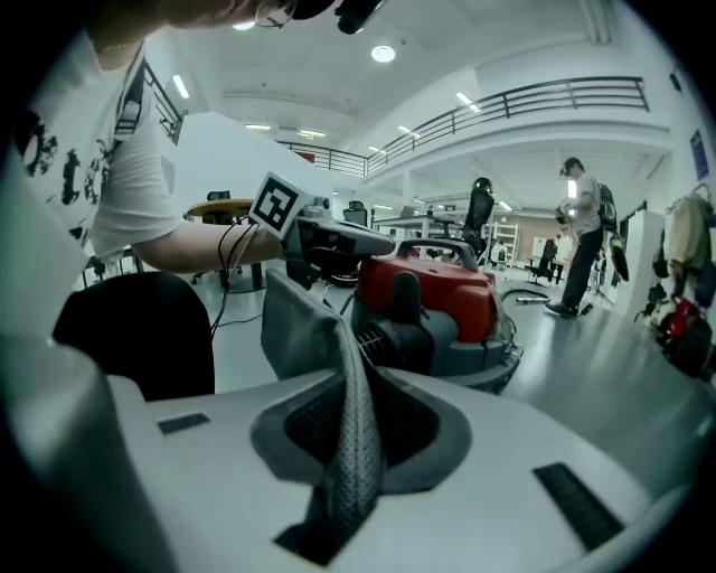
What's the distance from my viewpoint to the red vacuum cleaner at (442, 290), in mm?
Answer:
Around 173 millimeters.
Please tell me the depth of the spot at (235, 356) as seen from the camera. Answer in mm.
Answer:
About 606 millimeters from the camera.
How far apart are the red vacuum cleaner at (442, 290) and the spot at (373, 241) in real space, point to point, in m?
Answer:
Just about 0.11 meters.
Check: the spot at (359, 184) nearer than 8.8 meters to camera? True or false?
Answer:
true
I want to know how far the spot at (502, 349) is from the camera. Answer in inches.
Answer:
Roughly 7 inches.
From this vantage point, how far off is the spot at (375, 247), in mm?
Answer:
I'd say 231 millimeters.
